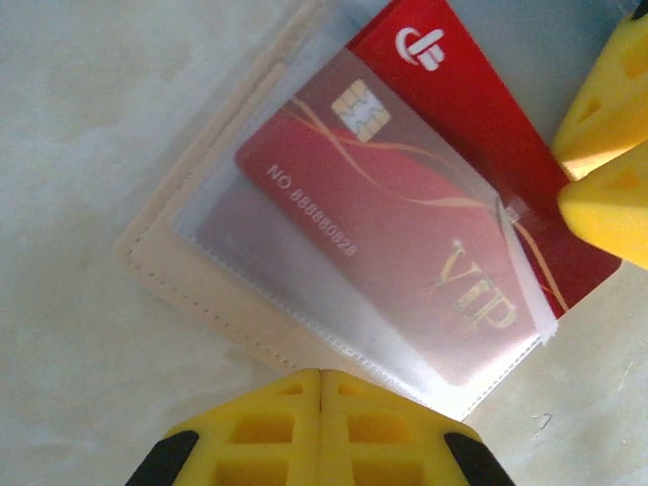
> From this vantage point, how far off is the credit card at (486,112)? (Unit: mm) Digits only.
89
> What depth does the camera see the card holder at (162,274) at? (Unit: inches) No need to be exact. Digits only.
4
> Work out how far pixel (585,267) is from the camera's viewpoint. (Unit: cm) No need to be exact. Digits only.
10
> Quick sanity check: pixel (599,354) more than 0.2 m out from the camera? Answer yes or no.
No
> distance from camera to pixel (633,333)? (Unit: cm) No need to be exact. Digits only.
13
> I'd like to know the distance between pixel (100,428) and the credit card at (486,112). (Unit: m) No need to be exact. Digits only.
0.12
